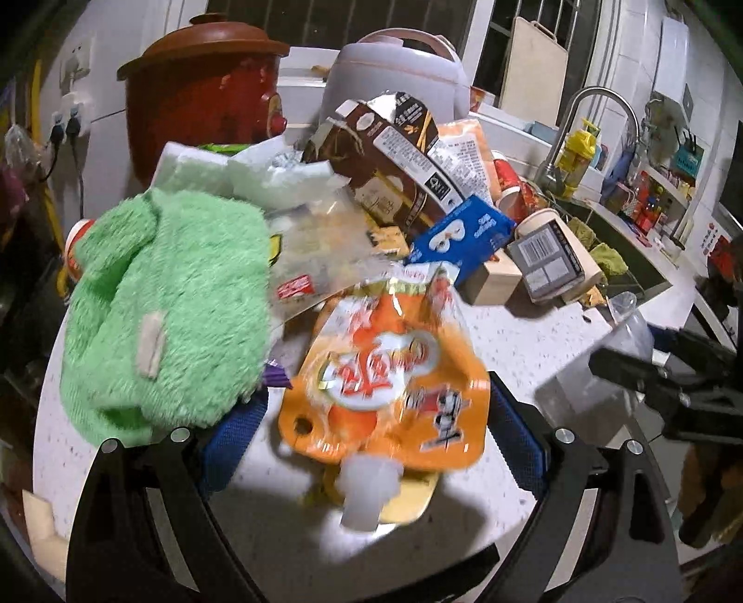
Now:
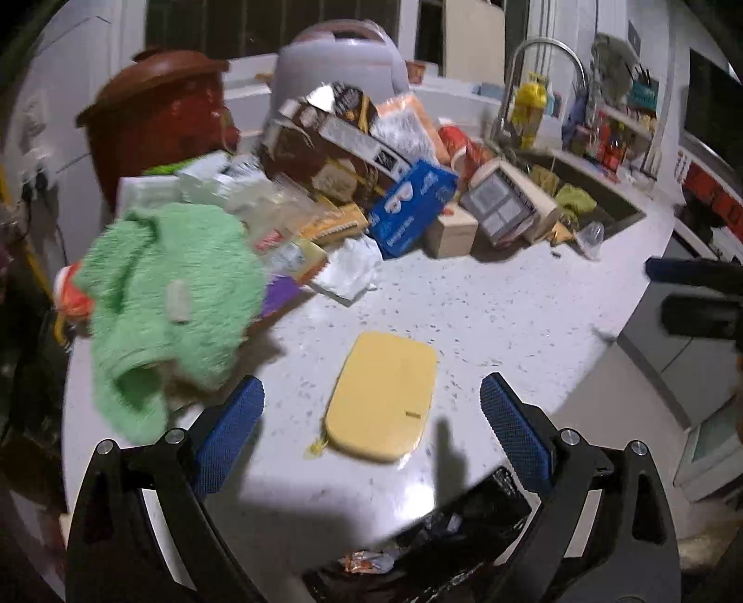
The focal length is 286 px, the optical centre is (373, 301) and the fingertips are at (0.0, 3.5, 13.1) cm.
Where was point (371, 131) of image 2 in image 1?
[428, 151]
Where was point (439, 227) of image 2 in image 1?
[484, 274]
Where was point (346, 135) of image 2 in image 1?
[400, 150]
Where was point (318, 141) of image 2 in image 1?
[370, 149]
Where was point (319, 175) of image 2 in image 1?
[364, 187]
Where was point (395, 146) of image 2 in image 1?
[450, 173]
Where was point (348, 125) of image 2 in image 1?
[404, 139]
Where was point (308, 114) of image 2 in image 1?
[365, 119]
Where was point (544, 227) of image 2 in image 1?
[581, 290]
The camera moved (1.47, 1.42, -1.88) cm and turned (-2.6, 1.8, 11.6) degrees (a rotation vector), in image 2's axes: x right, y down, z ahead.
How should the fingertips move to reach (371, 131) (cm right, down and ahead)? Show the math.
Match in image 1: (428, 151)
Lens distortion: too large to triangulate
Depth by eye ≈ 21.6 cm
Right of the camera ≈ -0.1 cm
Down from the camera ≈ -14.8 cm
Offset = (right, down, depth) − fingertips = (-0.1, -14.8, 21.6) − (0.0, 3.5, 13.1) = (-0.1, -18.3, 8.5) cm
Between the fingers? no
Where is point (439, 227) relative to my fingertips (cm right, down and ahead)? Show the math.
Match in image 1: (484, 274)
Lens distortion: small
Without the rotation = (484, 274) rotated by (2.6, -1.8, -11.6) degrees = (466, 240)
Disparity in x = 466 − 439 = 27 px
Pixels from centre = 466 − 373 = 93 px
Depth = (focal length × move right − pixels from centre × move ahead) / disparity = (286 × 1.47 − 93 × (-1.88)) / 27 = (420.42 − (-174.84)) / 27 = 595.26 / 27 = 22.0 cm
Right of the camera ≈ 5.4 cm
Down from the camera ≈ -6.0 cm
Offset = (right, down, depth) − fingertips = (5.4, -6.0, 22.0) − (0.0, 3.5, 13.1) = (5.4, -9.5, 8.9) cm
Between the fingers? no
